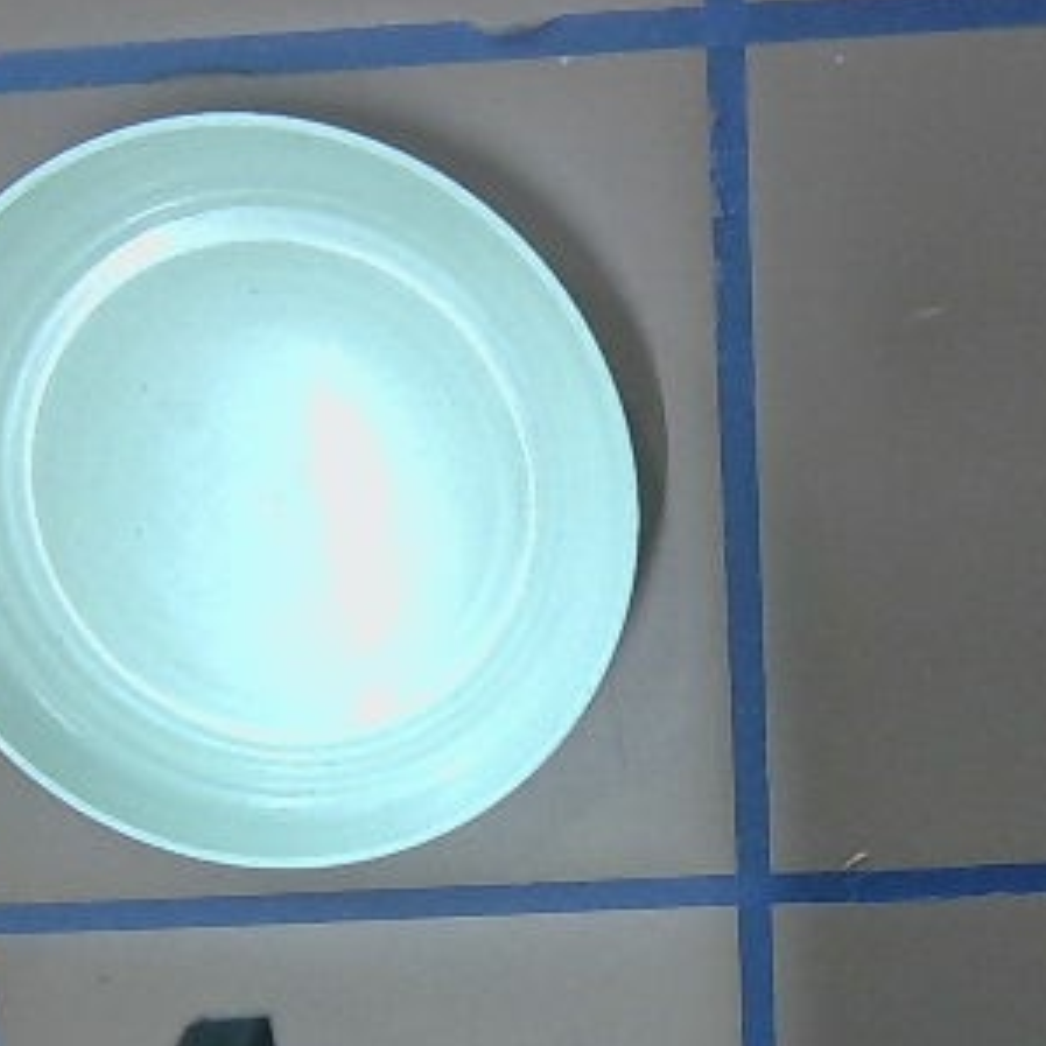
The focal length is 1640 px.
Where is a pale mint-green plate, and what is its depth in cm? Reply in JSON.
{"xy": [260, 481], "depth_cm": 43.8}
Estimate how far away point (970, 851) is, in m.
0.471
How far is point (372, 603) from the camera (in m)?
0.446
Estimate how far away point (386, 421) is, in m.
0.432
